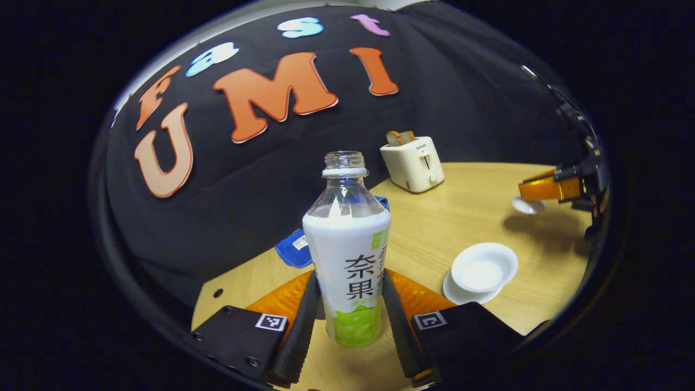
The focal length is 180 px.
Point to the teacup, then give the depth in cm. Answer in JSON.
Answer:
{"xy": [483, 269], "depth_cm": 15.4}

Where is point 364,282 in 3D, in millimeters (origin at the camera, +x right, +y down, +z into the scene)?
(11, 60, 98)

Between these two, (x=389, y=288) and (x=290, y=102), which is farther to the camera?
(x=290, y=102)

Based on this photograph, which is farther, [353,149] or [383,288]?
[353,149]

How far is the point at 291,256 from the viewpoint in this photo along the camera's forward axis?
0.429 meters

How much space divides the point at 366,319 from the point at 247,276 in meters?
0.486

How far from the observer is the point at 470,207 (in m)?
0.329

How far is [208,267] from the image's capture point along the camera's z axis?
0.460 meters

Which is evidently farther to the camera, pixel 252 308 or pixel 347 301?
pixel 347 301

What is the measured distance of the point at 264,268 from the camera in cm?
44.4

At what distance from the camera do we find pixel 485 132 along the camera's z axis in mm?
469

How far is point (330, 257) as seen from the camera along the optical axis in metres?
0.094

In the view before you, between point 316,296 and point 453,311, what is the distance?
91mm

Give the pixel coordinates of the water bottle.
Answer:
(347, 255)

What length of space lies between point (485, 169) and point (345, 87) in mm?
593

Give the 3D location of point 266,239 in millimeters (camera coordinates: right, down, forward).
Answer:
(-288, 164, 558)

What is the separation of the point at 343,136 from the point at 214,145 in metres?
0.447

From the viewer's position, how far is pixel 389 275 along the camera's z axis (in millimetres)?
120

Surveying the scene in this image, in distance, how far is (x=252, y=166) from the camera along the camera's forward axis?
1.578 ft
